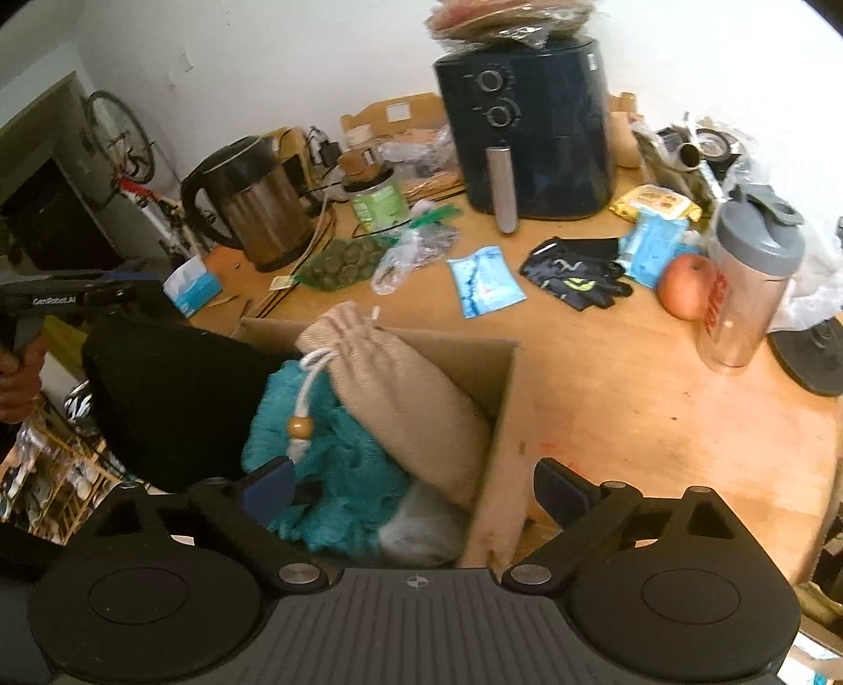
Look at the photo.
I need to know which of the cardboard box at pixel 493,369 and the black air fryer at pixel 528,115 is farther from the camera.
the black air fryer
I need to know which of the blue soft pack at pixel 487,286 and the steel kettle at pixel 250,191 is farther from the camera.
the steel kettle
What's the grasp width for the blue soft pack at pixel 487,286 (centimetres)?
7 cm
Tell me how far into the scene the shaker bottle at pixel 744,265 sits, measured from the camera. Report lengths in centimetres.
23 cm
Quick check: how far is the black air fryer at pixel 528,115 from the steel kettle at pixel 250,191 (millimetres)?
473 mm
